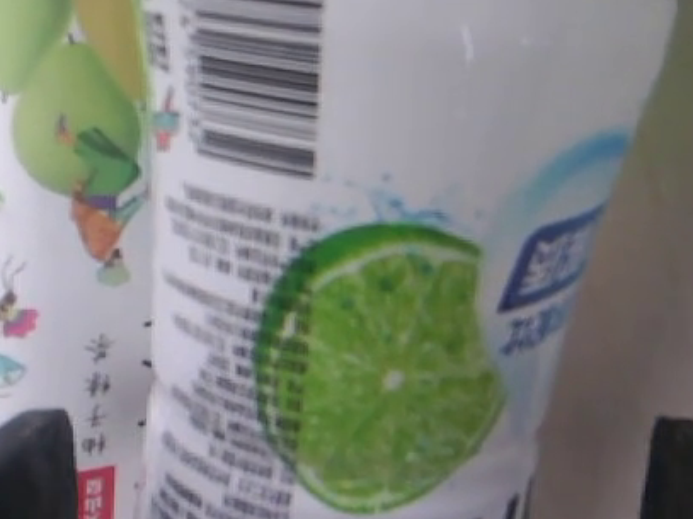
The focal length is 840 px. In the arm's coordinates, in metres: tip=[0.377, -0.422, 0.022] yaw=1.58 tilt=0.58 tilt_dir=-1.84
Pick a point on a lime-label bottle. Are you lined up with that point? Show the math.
Lime-label bottle: pixel (382, 376)
Where the gripper would land: (373, 474)
Offset right in the picture ≈ 0.010 m
Offset up in the picture ≈ 0.022 m
Picture right, in the arm's axes = (cos(yaw), sin(yaw)) = (cos(1.58), sin(1.58)) = (-0.009, 1.000)
Picture up, in the arm's axes = (-sin(yaw), cos(yaw)) = (-1.000, -0.009)
Move = offset right · picture right + offset up · picture up = 0.010 · (-0.009, 1.000) + 0.022 · (-1.000, -0.009) = (-0.022, 0.010) m
Target = tip + move = (0.377, -0.422) + (-0.022, 0.010) = (0.355, -0.412) m
Distance to move = √((-0.022)² + 0.010²) = 0.024 m
Lined up (within 0.02 m)? 0.024 ≥ 0.02, so no
